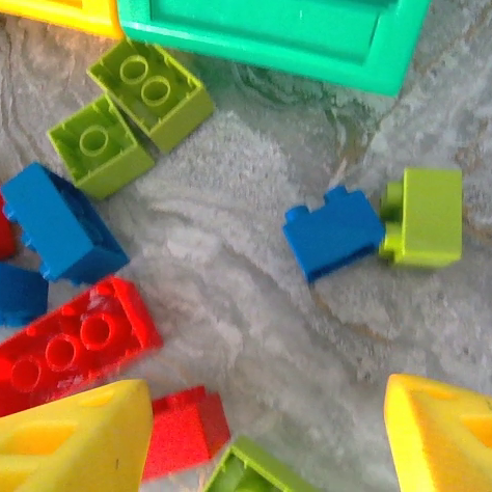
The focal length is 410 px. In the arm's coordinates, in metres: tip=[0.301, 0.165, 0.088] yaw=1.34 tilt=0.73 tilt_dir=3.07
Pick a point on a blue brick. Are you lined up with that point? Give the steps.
Blue brick: pixel (333, 233)
Going straight down, the gripper lands at: (293, 379)
Gap right in the image ≈ 0.018 m
Gap up in the image ≈ 0.049 m
Image right, in the arm's axes = (cos(yaw), sin(yaw)) = (cos(1.34), sin(1.34)) = (0.229, 0.973)
Image up, in the arm's axes = (-sin(yaw), cos(yaw)) = (-0.973, 0.229)
Move = gap right * image right + gap up * image up = 0.018 * (0.229, 0.973) + 0.049 * (-0.973, 0.229) = (-0.044, 0.029) m
Goal = tip + move = (0.301, 0.165) + (-0.044, 0.029) = (0.257, 0.194) m
Distance to move = sqrt((-0.044)^2 + 0.029^2) = 0.053 m
Lined up (within 0.02 m)? 0.053 >= 0.02, so no
